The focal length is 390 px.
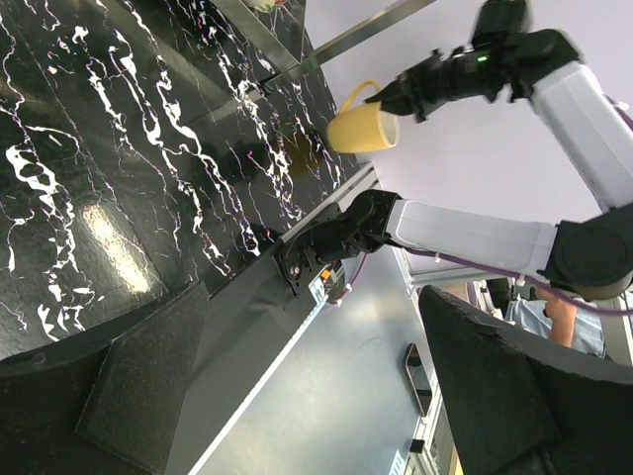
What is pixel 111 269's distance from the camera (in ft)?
1.13

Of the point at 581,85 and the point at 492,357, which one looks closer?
the point at 492,357

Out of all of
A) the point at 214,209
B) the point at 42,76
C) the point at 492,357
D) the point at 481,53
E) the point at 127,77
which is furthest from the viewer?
the point at 481,53

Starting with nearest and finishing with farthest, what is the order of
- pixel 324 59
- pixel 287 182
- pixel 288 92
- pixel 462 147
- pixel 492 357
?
pixel 492 357, pixel 324 59, pixel 287 182, pixel 288 92, pixel 462 147

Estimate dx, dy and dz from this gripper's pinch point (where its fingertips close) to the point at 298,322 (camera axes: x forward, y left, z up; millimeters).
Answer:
(391, 26, -94)

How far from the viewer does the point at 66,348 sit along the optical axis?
0.259 ft

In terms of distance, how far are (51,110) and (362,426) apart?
59.2 centimetres

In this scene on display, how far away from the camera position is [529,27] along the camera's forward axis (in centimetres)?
49.3

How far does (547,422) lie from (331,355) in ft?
1.79

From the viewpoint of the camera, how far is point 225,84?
1.679 feet

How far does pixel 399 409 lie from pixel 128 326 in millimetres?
739

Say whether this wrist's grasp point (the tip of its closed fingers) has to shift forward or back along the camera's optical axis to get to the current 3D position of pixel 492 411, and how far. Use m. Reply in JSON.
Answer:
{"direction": "back", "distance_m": 0.060}

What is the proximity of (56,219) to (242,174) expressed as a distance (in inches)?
9.29

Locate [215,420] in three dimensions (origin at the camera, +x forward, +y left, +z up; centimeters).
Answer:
(40.2, 10.8, -18.8)

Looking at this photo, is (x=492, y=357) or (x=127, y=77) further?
(x=127, y=77)

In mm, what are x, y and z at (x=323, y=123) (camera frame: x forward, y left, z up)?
(711, -11, 218)

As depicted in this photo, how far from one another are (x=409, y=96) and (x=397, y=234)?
217mm

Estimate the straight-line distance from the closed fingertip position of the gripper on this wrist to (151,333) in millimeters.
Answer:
65

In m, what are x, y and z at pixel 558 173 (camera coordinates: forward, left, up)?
(0.696, -0.438, 0.123)

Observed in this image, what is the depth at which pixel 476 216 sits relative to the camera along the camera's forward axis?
443 mm

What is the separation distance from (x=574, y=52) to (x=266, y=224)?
0.41 meters

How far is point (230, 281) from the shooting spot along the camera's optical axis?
45.7 cm

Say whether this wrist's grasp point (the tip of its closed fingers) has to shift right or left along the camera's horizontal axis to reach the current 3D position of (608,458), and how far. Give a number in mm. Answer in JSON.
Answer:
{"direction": "right", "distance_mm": 46}

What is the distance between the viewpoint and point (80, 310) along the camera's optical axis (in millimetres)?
319

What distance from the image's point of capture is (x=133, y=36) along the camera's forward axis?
1.337 ft

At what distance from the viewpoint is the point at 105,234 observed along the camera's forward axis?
1.139ft

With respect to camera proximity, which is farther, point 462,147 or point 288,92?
point 462,147
